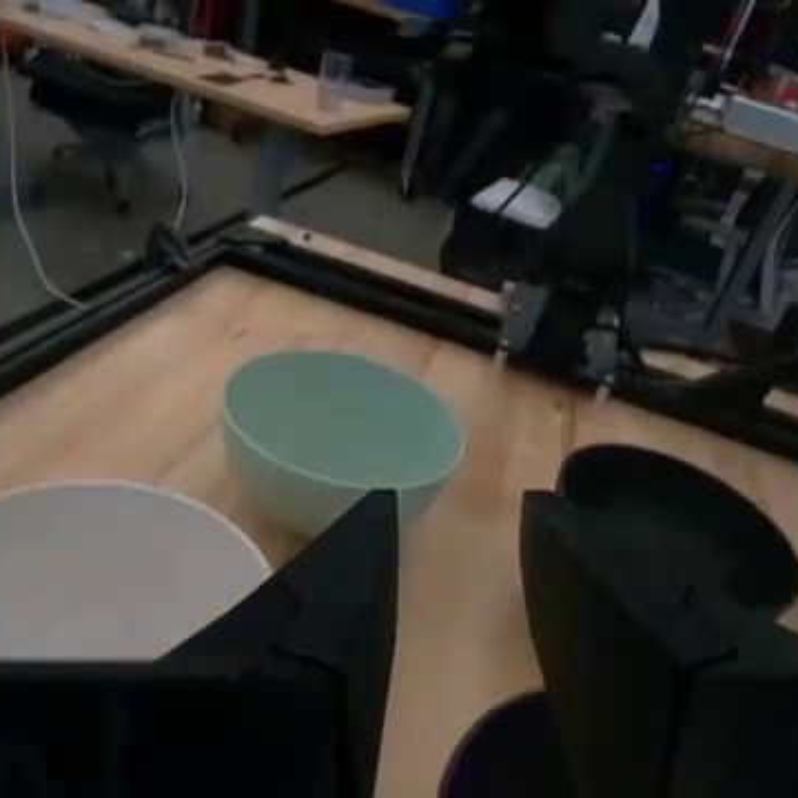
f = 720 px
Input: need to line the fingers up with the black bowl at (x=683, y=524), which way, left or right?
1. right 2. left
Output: 1
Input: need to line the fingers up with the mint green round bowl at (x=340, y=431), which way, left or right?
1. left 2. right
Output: 1
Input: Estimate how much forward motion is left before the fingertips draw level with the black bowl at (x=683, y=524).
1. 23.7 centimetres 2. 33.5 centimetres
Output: 2
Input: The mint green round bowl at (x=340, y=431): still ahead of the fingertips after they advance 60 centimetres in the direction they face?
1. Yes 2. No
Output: 2
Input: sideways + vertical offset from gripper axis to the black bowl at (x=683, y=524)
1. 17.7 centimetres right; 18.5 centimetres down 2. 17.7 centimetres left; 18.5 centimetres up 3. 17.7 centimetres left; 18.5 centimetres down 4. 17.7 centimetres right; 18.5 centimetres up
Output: 1
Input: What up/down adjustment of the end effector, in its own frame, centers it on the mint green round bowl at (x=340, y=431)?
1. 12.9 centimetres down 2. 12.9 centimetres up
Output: 1
